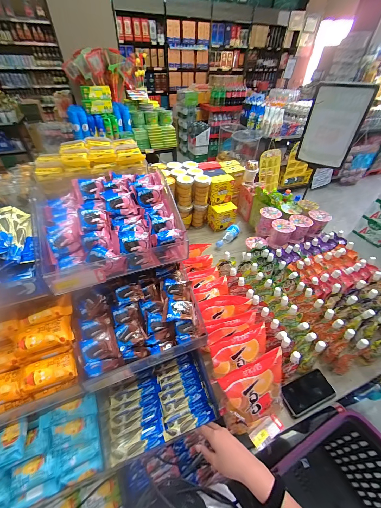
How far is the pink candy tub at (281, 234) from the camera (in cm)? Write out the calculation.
Edges: (287, 220), (271, 248)
True span: about 14.4 cm
Span in pixels = sqrt((287 - 271)^2 + (248 - 220)^2) = 32 px
Focal length: about 210 px
Distance = focal length * true span / span in pixels = 210 * 14.4 / 32 = 94.5 cm
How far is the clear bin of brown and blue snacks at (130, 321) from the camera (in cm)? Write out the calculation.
Edges: (77, 345), (199, 310)
True span: about 31.3 cm
Span in pixels = sqrt((199 - 77)^2 + (345 - 310)^2) = 127 px
Distance = focal length * true span / span in pixels = 210 * 31.3 / 127 = 51.8 cm
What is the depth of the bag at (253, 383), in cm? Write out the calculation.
Edges: (280, 347), (229, 429)
True span: about 24.4 cm
Span in pixels = sqrt((280 - 229)^2 + (429 - 347)^2) = 97 px
Distance = focal length * true span / span in pixels = 210 * 24.4 / 97 = 52.8 cm
